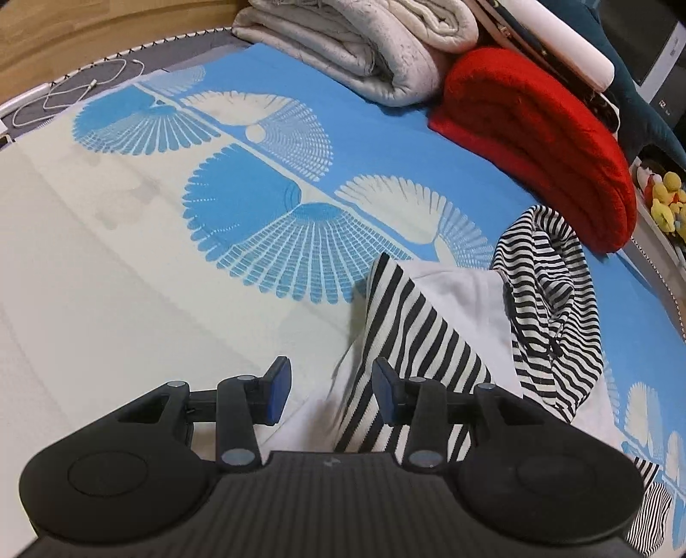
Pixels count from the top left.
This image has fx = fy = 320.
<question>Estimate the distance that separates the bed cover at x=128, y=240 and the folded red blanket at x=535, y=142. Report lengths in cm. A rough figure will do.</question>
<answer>approximately 72 cm</answer>
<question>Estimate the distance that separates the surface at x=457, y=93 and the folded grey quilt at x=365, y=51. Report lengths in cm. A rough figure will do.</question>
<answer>approximately 21 cm</answer>
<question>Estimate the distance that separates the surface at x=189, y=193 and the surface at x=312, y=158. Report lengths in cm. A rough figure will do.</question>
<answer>approximately 18 cm</answer>
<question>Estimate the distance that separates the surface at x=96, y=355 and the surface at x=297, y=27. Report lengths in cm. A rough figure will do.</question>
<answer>approximately 76 cm</answer>
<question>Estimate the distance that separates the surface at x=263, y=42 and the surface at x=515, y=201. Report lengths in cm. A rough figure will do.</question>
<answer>approximately 69 cm</answer>
